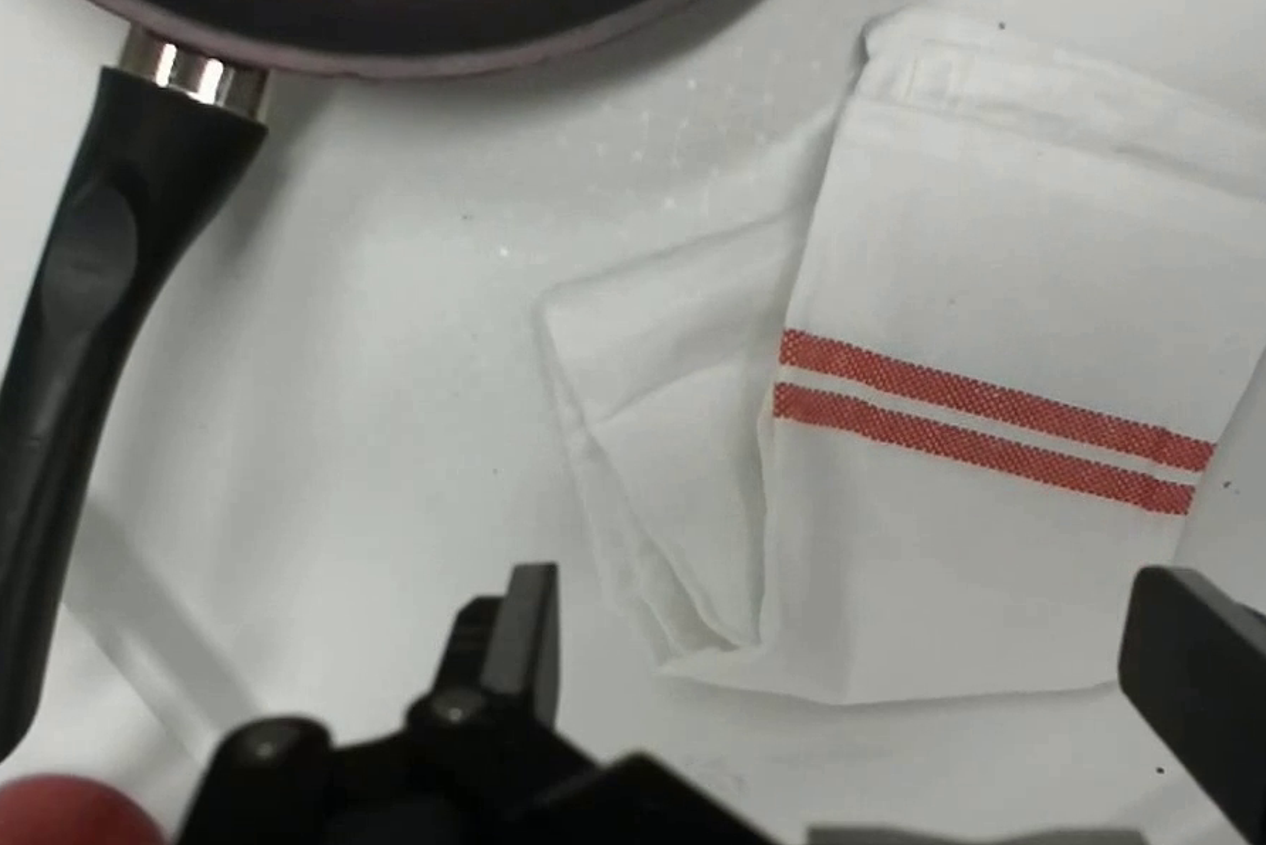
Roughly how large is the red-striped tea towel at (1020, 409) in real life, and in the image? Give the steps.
Actual size ≈ 16.6 cm
Edges: (948, 695), (1086, 151)
Size in pixels = √((1086 − 948)² + (695 − 151)²) = 561 px
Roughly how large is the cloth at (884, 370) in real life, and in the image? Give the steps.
Actual size ≈ 20.6 cm
Edges: (734, 685), (1040, 45)
Size in pixels = √((1040 − 734)² + (685 − 45)²) = 709 px
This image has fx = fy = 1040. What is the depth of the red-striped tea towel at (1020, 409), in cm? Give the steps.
Distance from the camera = focal length × actual size / size in pixels = 1040 × 16.6 / 561 = 30.8 cm
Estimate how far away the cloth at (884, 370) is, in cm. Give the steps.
Distance from the camera = focal length × actual size / size in pixels = 1040 × 20.6 / 709 = 30.2 cm
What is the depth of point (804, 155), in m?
0.317
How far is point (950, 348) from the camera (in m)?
0.296
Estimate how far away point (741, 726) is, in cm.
35.1
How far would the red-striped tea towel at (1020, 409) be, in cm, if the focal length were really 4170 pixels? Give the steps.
Distance from the camera = focal length × actual size / size in pixels = 4170 × 16.6 / 561 = 123.4 cm
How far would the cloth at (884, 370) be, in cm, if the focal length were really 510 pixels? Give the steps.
Distance from the camera = focal length × actual size / size in pixels = 510 × 20.6 / 709 = 14.8 cm
